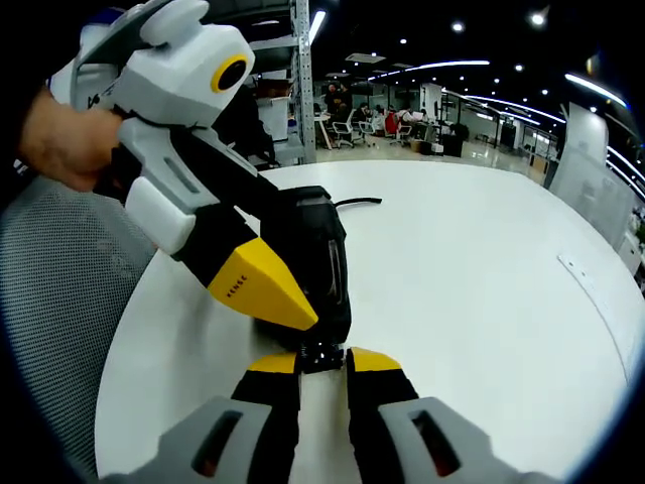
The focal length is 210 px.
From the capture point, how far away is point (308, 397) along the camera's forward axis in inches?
4.07

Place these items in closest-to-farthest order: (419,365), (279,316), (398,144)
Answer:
1. (279,316)
2. (419,365)
3. (398,144)

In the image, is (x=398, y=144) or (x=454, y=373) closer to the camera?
(x=454, y=373)

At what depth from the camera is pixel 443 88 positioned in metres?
3.89

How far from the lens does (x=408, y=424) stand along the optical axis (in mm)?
45

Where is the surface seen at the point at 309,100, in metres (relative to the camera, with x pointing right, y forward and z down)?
(-0.074, 0.740, -0.631)

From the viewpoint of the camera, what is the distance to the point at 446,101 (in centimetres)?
403.9

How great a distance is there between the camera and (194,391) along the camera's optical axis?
0.10 m

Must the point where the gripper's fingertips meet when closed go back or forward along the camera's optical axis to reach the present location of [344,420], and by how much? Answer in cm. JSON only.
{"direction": "back", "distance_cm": 3.5}

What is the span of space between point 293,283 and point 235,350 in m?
0.08

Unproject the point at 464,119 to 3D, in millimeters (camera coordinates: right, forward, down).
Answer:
(3583, 3950, -3404)

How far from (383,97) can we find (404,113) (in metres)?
1.27

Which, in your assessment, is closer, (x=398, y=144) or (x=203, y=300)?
(x=203, y=300)

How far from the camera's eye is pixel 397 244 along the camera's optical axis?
219mm

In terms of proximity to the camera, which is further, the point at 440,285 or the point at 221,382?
the point at 440,285

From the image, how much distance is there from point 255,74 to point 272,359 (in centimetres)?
150.8

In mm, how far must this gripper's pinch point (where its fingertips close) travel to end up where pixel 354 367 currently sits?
40

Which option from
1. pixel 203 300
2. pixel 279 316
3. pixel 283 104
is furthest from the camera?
pixel 283 104

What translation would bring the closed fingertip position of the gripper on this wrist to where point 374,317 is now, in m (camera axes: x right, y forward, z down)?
(0.031, 0.024, -0.011)

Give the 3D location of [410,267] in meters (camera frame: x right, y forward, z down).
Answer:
(0.079, 0.190, 0.017)

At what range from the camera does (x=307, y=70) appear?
648mm

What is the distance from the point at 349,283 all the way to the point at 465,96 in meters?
6.70

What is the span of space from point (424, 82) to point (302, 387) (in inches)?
260.60

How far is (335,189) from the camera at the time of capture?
0.35 meters

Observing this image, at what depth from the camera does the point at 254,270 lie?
80 mm

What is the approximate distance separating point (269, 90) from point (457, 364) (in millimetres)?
1261

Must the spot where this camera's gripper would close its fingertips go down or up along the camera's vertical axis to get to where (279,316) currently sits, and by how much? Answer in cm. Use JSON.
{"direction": "up", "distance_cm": 3.2}
